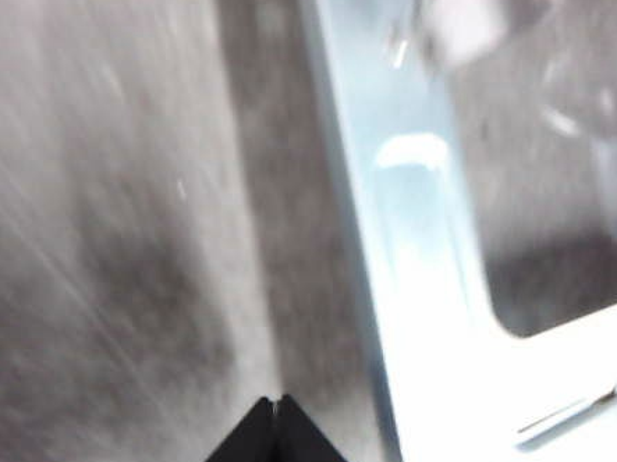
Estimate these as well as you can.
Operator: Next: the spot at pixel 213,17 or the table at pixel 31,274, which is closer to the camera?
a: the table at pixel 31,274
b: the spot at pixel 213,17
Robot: a
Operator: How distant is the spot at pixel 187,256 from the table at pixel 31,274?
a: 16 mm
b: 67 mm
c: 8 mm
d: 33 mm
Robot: d
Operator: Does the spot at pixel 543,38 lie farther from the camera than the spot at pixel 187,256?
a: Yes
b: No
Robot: a
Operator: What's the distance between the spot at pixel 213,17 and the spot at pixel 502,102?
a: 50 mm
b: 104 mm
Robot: b
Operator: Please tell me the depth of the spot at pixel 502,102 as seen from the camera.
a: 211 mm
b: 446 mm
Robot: a
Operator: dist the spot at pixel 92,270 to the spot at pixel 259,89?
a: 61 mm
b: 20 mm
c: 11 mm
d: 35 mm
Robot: a
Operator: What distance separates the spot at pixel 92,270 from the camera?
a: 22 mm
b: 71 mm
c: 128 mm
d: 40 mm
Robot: c
